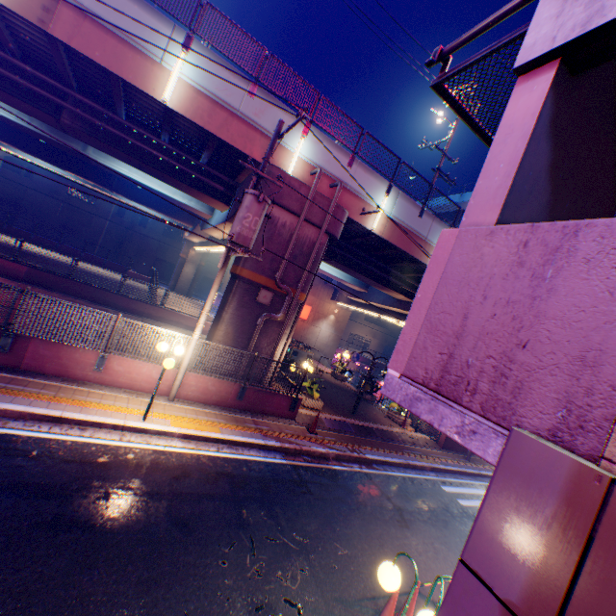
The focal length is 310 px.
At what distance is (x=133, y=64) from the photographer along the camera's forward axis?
10.2m

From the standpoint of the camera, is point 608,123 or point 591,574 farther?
point 608,123

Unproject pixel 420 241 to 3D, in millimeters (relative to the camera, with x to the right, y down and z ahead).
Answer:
(6172, -3682, 16953)

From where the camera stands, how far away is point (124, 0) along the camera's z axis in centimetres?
980

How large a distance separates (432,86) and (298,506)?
347 inches

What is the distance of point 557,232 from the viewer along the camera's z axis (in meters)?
1.53

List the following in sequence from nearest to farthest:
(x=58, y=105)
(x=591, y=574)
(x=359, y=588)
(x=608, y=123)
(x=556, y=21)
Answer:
(x=591, y=574), (x=556, y=21), (x=608, y=123), (x=359, y=588), (x=58, y=105)

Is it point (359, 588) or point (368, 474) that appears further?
point (368, 474)

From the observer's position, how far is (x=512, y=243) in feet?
5.58

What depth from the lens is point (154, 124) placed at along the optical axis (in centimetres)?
1327

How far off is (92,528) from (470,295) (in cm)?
679

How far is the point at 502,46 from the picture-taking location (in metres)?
2.65

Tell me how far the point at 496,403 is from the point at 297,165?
1352 centimetres

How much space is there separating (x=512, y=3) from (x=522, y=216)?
6.44 ft

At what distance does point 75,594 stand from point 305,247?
11527 mm

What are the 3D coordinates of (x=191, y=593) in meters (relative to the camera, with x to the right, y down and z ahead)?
(-1.81, 4.41, 4.76)

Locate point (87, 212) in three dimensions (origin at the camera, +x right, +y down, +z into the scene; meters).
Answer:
(-31.04, -13.46, 43.28)

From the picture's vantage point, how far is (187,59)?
10.8m

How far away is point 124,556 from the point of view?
4.91m

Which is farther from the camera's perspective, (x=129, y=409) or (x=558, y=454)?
(x=129, y=409)

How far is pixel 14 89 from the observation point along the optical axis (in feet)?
37.8

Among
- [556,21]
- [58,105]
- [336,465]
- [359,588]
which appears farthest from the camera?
[58,105]

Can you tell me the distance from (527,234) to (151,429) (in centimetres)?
931
